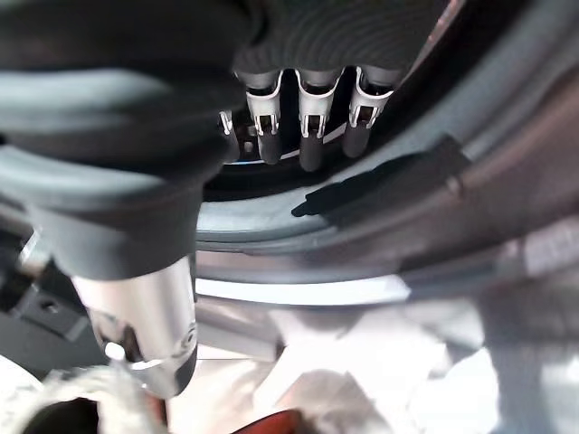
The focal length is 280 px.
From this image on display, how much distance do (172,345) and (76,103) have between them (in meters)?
0.066

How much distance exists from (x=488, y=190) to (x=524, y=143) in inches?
0.95

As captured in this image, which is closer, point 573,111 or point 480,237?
point 573,111

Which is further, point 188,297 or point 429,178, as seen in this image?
point 429,178

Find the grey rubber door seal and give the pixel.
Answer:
(362,227)

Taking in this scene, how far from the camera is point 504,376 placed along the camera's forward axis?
17.3 cm

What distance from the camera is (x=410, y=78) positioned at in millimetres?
136

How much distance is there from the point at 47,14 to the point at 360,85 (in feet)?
0.327

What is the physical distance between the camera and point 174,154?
55mm

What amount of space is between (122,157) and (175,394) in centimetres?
8.1

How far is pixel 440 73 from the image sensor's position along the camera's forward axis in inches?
5.10

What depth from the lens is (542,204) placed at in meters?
0.135

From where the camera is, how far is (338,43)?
0.213 ft

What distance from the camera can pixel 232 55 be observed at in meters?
0.054

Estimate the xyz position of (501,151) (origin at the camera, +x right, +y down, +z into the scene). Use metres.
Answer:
(0.099, -0.035, 0.125)

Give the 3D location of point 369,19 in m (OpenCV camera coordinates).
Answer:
(0.020, -0.044, 0.060)

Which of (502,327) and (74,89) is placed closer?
(74,89)

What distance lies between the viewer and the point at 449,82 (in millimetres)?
126
